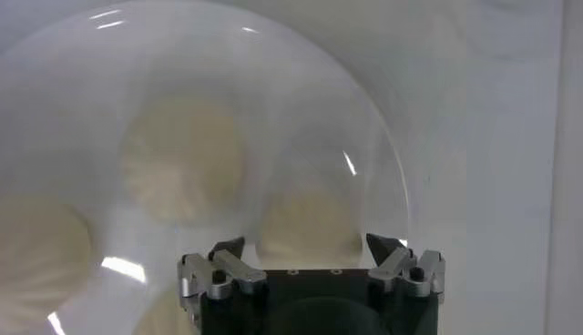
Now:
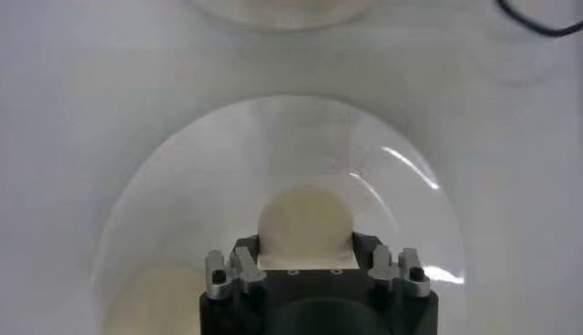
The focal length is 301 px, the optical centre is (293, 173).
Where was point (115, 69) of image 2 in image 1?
out of view
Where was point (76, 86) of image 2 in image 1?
out of view
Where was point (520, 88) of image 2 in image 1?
[498, 62]
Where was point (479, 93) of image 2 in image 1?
[453, 58]
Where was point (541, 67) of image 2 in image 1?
[523, 43]
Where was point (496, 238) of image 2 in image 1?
[451, 226]
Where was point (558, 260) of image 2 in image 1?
[514, 260]
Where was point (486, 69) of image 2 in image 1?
[465, 33]
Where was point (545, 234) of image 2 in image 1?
[504, 229]
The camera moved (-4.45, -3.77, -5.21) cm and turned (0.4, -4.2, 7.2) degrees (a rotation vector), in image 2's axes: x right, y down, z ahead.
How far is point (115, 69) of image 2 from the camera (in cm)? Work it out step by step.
In image 1: out of view, so can't triangulate
Depth by eye: about 25.6 cm
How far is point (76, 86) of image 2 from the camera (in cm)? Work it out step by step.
In image 1: out of view, so can't triangulate
Depth by eye: about 25.1 cm
